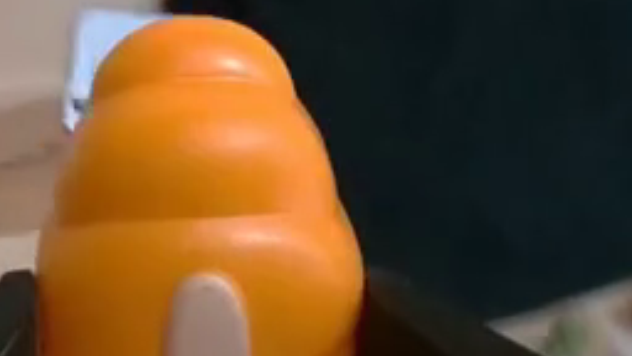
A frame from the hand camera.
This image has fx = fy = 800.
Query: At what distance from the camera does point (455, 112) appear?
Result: 29.1 cm.
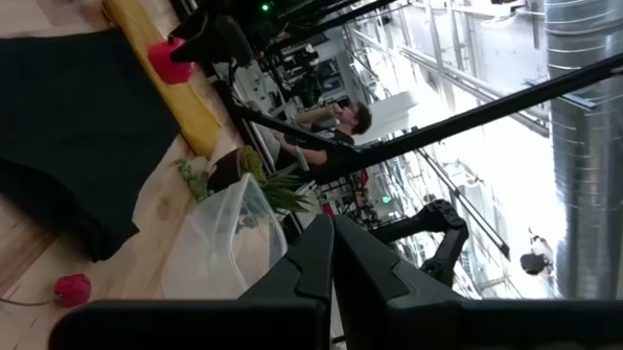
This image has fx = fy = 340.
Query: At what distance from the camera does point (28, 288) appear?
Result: 20.2 cm.
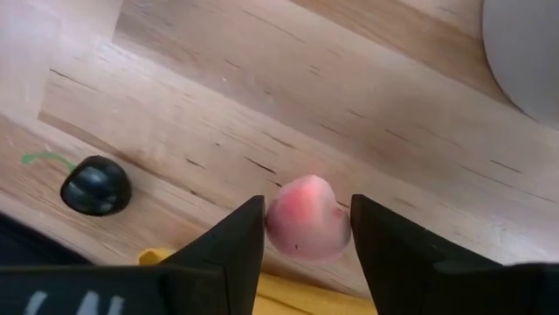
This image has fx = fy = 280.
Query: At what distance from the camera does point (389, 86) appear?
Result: 11.2 cm.
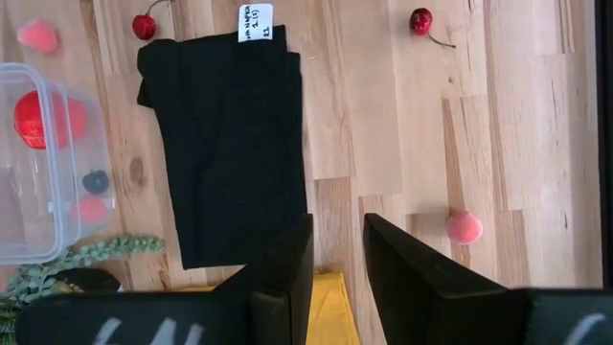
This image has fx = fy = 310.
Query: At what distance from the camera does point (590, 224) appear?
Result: 30.0 cm.
